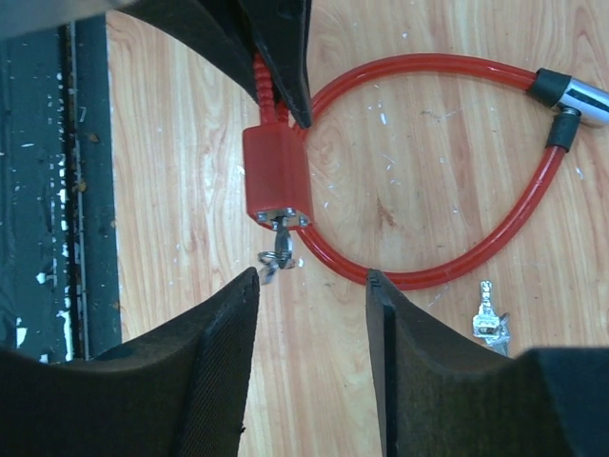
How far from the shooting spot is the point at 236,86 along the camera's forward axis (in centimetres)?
32.3

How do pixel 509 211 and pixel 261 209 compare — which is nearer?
pixel 261 209

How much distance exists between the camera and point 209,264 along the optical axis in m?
0.31

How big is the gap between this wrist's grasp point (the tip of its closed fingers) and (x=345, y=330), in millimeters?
158

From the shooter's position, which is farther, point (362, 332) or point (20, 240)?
point (20, 240)

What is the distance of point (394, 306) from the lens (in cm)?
10.5

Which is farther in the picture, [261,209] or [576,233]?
[576,233]

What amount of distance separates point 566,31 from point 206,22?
0.31m

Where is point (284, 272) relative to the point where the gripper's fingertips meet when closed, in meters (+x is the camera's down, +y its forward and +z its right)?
(0.014, 0.154, -0.017)

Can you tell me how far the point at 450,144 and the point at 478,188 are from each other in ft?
0.13

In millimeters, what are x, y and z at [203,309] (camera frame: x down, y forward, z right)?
(21, 105, -25)

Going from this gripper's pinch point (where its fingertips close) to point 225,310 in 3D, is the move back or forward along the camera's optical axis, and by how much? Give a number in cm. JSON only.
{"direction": "back", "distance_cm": 4.5}

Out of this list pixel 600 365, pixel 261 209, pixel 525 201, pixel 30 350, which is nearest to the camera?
pixel 600 365

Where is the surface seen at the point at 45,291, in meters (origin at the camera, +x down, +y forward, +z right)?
(0.048, 0.320, -0.195)

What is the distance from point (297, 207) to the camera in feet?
0.44

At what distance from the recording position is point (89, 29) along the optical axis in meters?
0.34

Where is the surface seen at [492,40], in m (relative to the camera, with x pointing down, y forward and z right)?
(-0.147, 0.308, 0.147)

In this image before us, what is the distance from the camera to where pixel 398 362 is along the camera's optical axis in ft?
0.28

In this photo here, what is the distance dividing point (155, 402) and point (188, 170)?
27.2 centimetres

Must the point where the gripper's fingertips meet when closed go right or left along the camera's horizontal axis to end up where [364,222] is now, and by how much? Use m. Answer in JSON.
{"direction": "right", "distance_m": 0.042}

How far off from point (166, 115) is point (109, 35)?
85 mm

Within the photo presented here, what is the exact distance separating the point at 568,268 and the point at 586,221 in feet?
0.12

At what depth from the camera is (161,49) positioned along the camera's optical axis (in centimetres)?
33.2

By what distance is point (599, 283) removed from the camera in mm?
282

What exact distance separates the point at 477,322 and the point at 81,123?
1.121ft

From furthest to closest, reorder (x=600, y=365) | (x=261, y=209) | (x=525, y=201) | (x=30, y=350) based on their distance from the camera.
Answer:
(x=30, y=350) → (x=525, y=201) → (x=261, y=209) → (x=600, y=365)

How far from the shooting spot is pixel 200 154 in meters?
0.32
